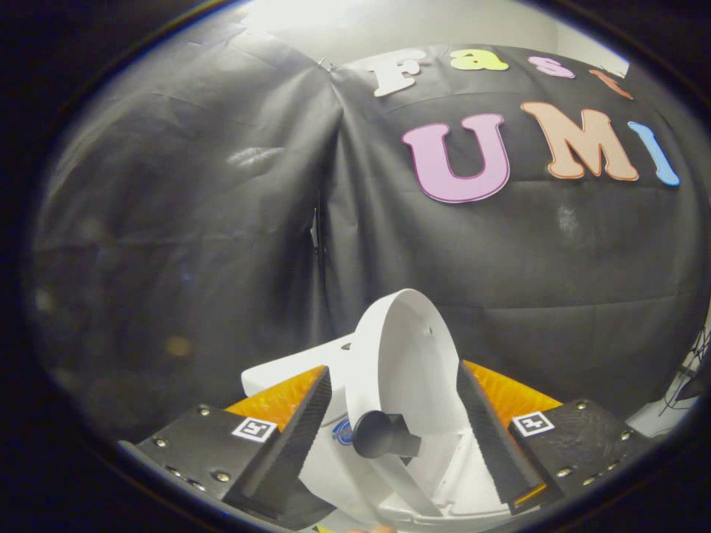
Roughly how far is point (288,323) from point (523,160) in the actual scene? [centimeters]

82.6 cm

Next, the distance between point (358,135) and point (218,205). [centimeters]

57.2 cm

Okay, point (583,233) versus point (383,167): which one's closer to the camera?

point (583,233)

In the actual world, point (583,233) is how far from point (476,102)? [centimeters]

60.1 cm

How far is point (358,135) from where the picture was taken? [centimeters]

77.5 cm

Tell me the depth offset from point (218,205) to point (288,323). [centimeters]

9.8 cm

How far is point (476,102) from where the picture was taken? [centimeters]

56.1 cm

